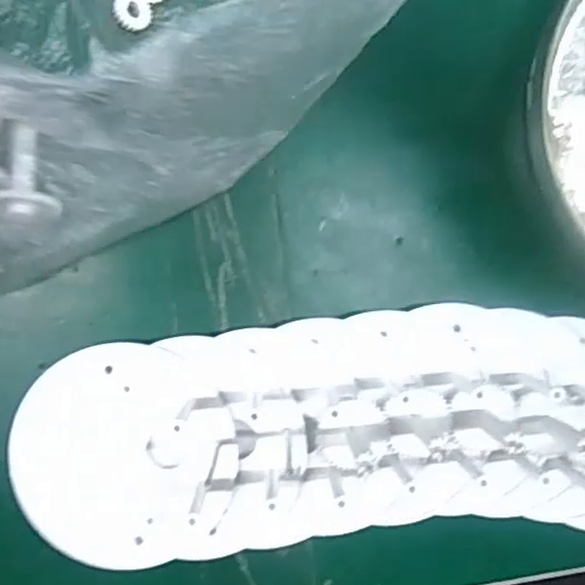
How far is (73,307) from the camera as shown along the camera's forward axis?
0.17 meters

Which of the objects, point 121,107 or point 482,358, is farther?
point 482,358

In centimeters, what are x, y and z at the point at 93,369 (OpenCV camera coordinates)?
(-5.5, 2.2, 16.9)

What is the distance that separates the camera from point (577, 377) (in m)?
0.20

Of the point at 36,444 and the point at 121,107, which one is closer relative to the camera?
the point at 121,107

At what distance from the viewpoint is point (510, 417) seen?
0.612ft

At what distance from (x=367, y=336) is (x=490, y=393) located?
3.9 centimetres

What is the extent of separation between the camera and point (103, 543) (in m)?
0.17

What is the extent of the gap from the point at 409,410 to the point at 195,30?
0.382ft

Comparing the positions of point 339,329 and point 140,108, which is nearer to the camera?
point 140,108

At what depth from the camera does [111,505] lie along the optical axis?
17.3cm

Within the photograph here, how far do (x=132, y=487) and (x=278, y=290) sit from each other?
0.07 meters

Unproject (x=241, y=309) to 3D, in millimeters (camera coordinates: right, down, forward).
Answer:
(-15, 5, 184)

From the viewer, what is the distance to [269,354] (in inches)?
7.04

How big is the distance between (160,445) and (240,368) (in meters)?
0.03

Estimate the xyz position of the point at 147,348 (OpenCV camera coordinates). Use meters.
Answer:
(-0.041, 0.016, 0.171)

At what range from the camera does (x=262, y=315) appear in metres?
0.18

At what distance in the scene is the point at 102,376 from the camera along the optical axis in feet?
0.56

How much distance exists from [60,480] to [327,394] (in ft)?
0.26

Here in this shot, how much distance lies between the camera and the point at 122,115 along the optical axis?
0.486ft

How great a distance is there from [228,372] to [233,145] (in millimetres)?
63
